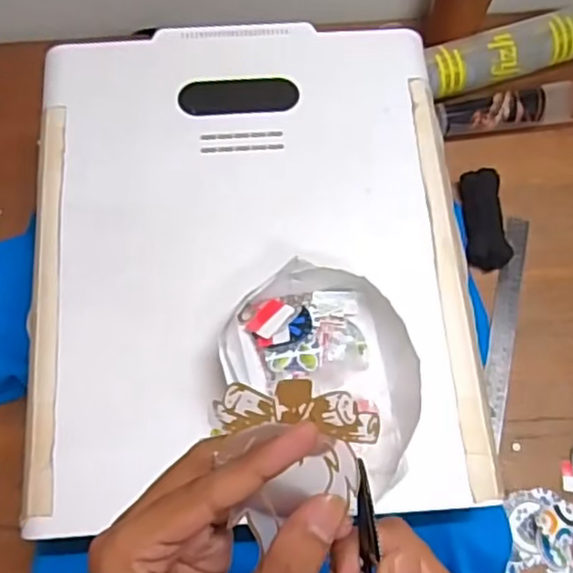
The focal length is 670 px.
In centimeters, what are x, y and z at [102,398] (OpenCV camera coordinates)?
(-16.3, 9.8, 58.2)

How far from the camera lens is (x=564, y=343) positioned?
796 mm

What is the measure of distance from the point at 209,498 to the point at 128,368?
14.54 inches

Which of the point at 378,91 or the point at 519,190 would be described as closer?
the point at 378,91

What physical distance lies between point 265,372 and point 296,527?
1.088ft

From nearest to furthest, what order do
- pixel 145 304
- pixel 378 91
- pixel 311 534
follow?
pixel 311 534 → pixel 145 304 → pixel 378 91

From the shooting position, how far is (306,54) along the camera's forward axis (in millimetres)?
723

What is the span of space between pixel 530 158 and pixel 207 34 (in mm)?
443

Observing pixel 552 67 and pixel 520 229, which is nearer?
pixel 520 229

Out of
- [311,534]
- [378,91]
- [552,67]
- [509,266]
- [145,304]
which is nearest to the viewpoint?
[311,534]

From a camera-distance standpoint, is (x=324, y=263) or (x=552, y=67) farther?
(x=552, y=67)

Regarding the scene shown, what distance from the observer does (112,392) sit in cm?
58.6

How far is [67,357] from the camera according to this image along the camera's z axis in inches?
23.30

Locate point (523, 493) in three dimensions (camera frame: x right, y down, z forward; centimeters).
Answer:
(25.3, 22.1, 70.8)

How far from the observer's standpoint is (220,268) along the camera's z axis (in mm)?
635

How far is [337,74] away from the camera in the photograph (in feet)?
2.33

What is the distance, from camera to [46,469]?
0.55 meters

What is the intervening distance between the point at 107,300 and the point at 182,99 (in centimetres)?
22.9

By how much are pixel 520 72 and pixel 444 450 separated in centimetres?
58.6

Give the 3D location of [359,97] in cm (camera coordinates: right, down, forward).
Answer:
(7.4, -19.0, 69.6)

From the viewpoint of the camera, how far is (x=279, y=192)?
0.66 meters

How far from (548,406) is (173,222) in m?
0.46

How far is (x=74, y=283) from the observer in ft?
2.04
